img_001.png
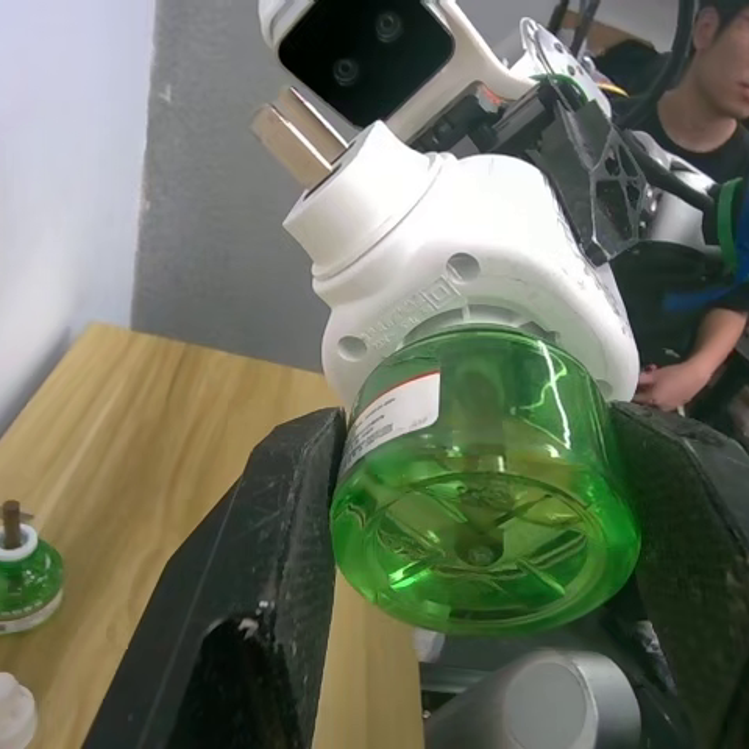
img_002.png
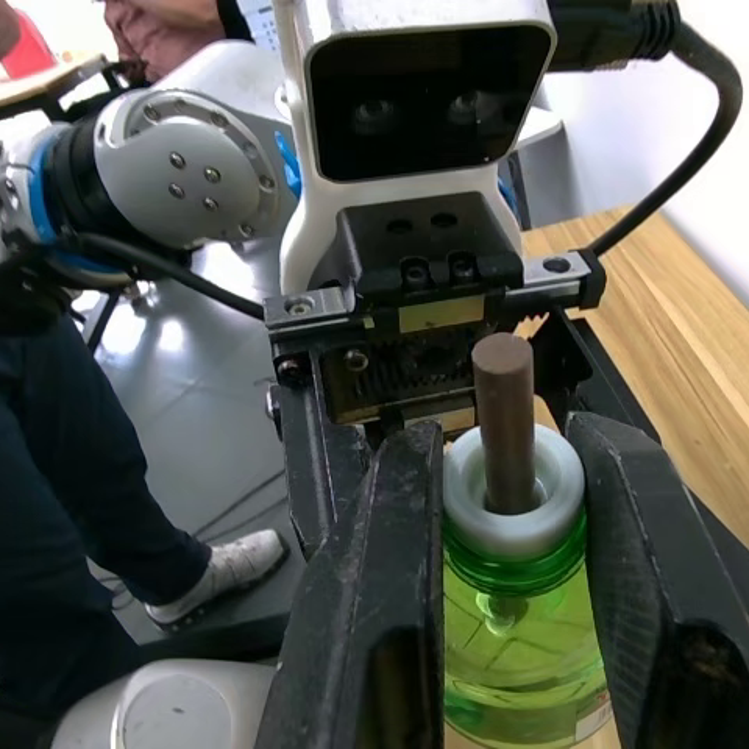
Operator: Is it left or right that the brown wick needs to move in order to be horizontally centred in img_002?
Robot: left
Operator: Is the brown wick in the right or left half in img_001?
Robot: left
